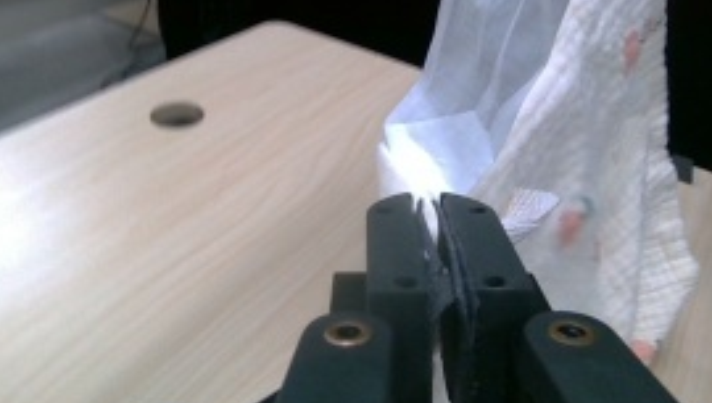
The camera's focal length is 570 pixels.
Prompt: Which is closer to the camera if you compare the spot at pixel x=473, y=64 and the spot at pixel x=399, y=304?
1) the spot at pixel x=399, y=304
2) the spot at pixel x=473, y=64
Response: 1) the spot at pixel x=399, y=304

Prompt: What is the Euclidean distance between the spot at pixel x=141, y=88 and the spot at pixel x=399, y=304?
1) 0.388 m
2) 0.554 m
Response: 2) 0.554 m

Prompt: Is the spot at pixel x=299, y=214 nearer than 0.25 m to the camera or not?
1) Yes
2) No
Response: 2) No

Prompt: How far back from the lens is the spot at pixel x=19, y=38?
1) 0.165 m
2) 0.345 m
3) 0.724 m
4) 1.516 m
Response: 4) 1.516 m

